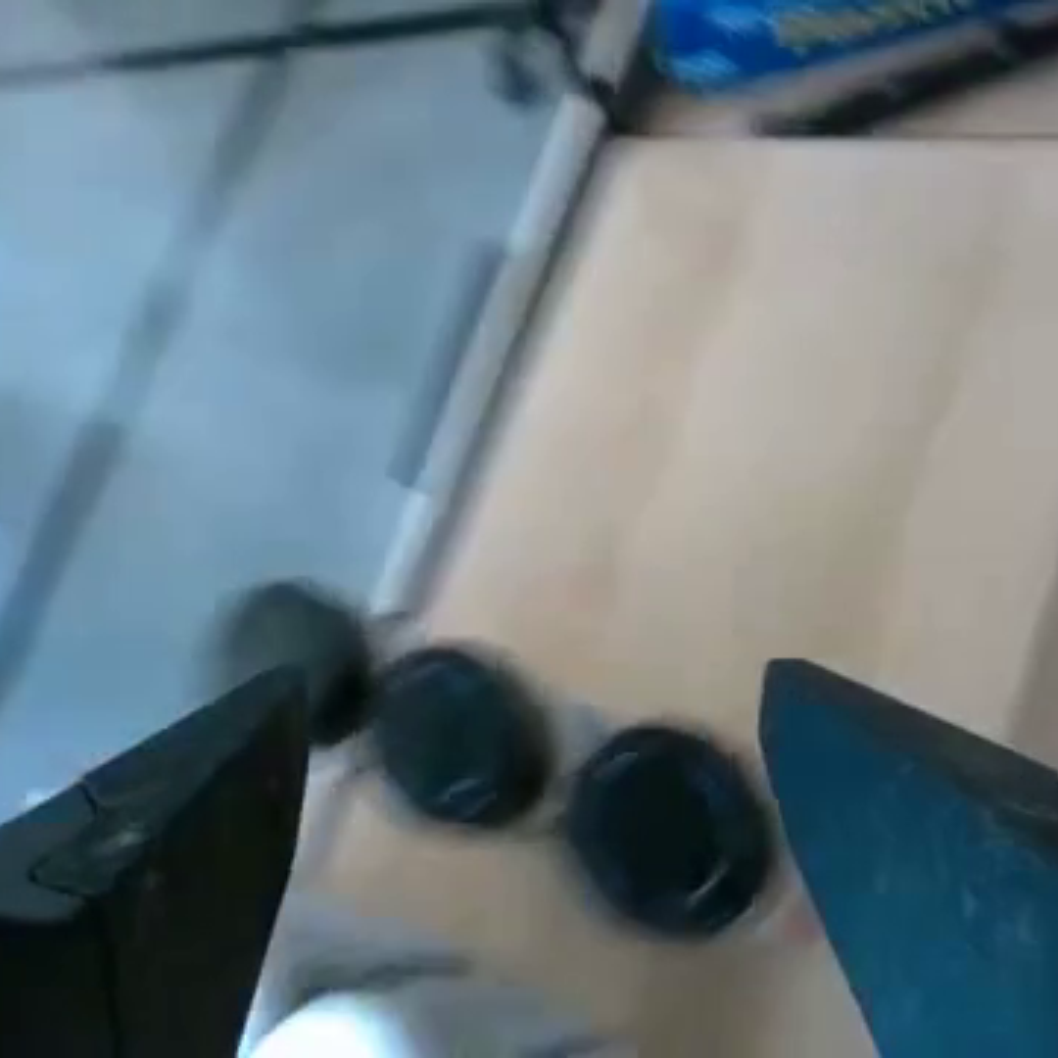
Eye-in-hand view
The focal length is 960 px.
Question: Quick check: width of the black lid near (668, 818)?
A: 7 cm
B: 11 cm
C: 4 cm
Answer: C

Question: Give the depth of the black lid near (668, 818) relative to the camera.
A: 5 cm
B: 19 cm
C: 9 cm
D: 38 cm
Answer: B

